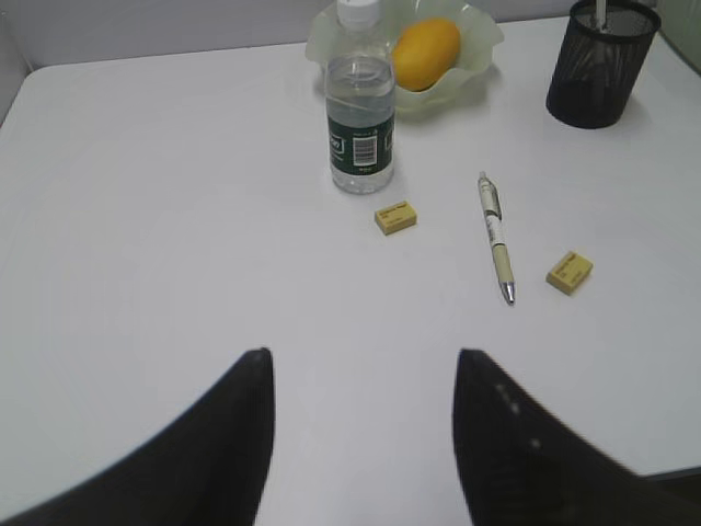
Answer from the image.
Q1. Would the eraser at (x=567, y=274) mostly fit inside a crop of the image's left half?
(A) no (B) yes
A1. A

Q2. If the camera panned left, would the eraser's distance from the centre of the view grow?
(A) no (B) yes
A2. B

